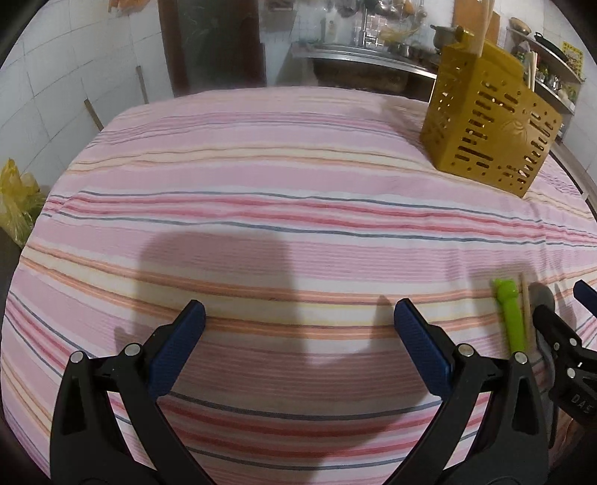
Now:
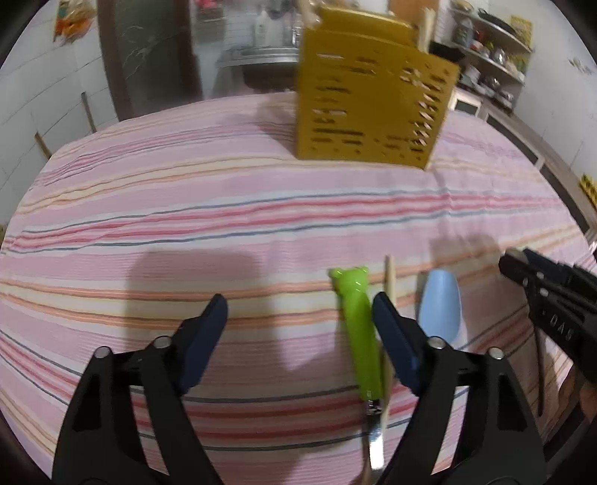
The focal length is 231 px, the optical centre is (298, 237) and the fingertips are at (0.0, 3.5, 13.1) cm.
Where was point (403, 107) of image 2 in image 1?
[523, 143]
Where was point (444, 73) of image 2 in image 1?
[553, 121]
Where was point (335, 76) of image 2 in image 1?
[487, 105]
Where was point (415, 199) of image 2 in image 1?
[526, 226]
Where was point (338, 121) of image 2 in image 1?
[478, 144]
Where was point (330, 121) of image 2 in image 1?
[474, 142]
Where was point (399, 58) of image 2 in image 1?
[530, 102]
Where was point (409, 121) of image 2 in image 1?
[524, 156]
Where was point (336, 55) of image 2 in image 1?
[493, 87]
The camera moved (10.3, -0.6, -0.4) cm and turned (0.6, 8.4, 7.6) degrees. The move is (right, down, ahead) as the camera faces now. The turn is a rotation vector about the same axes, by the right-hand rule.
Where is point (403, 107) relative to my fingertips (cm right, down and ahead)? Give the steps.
In image 1: (523, 143)
Lens distortion: too large to triangulate
Depth ~ 17.4 cm
Right of the camera ~ 9.8 cm
Down from the camera ~ -12.2 cm
From the fingertips = (right, down, depth) - fingertips = (9.8, -12.2, 17.4) - (0.0, 3.5, 13.1) = (9.8, -15.7, 4.3) cm
Between the fingers? no
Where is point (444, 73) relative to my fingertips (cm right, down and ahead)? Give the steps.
In image 1: (553, 121)
Lens distortion: too large to triangulate
Depth ~ 14.0 cm
Right of the camera ~ 13.5 cm
Down from the camera ~ -15.2 cm
From the fingertips = (right, down, depth) - fingertips = (13.5, -15.2, 14.0) - (0.0, 3.5, 13.1) = (13.5, -18.7, 0.9) cm
Between the fingers? no
